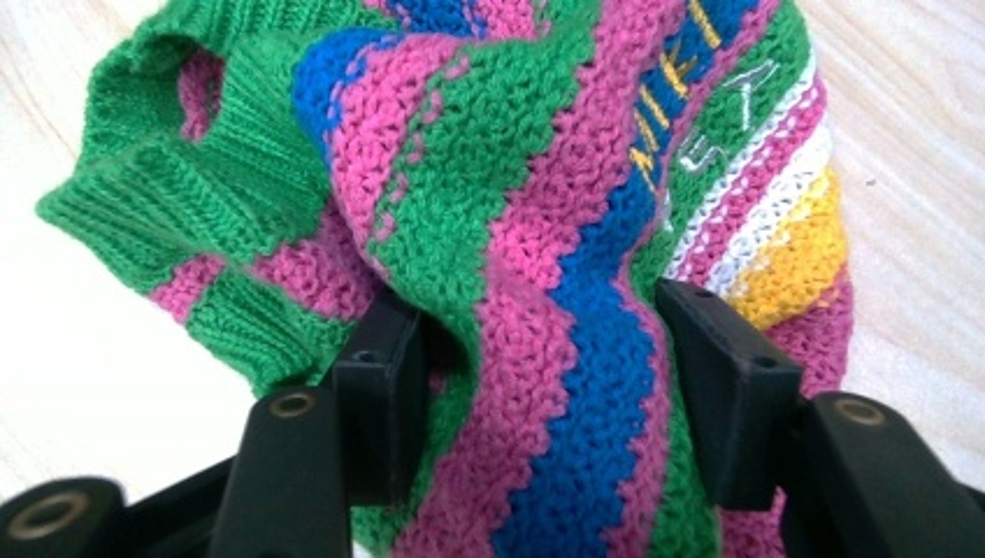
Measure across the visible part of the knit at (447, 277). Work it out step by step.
Actual span ≈ 13.0 cm
Endpoints: (119, 277), (846, 277)
Span in the image = 846 - 119 = 727 px
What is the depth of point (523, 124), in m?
0.071
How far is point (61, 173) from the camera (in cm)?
12.6
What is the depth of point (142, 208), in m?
0.084
